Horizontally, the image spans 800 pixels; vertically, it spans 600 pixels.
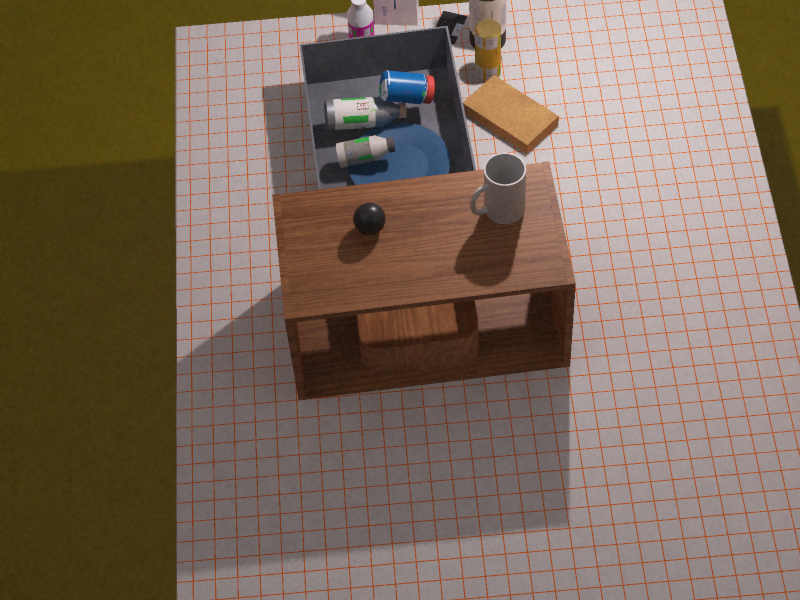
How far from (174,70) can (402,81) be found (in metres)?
1.18

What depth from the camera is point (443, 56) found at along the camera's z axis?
3594 mm

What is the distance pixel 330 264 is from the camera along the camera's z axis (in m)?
3.02

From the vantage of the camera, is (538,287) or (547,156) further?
(547,156)

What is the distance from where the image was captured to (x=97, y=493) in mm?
3776

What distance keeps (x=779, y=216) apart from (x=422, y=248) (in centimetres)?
138.1

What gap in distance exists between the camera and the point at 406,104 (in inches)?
140.45

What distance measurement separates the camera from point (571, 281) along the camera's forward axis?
2982 millimetres

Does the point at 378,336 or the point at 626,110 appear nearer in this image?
the point at 378,336

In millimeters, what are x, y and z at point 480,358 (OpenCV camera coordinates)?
(147, 107, 3200)

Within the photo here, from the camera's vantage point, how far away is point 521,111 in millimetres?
3509

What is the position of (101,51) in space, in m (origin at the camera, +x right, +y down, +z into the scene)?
(-0.768, -0.639, 4.511)

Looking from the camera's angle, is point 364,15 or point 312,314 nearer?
point 312,314

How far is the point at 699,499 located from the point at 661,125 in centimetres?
84.4

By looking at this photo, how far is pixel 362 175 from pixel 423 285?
524 mm

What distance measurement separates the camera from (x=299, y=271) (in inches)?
118.87

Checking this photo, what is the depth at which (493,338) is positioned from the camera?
10.575 ft
